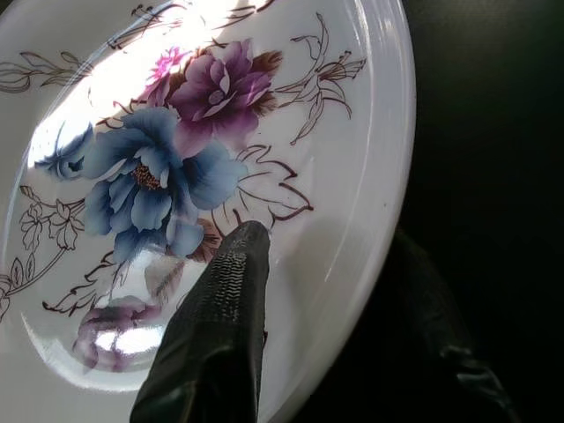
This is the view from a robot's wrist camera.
<question>The surface at (33, 352) farther than the surface at (292, 285) by? (in metres) No need to be exact.</question>
<answer>0.04</answer>
<question>From the camera, how far is the surface at (308, 123)? (in metres) No need to be exact.</question>
<answer>0.12</answer>
<question>Let me check the distance from the surface at (69, 254) to the surface at (48, 352). (in metres) No need to be exact.</question>
<answer>0.04</answer>
<question>what is distance of the surface at (69, 254) to the camera
(in metres) No need to be exact.</question>
<answer>0.15</answer>
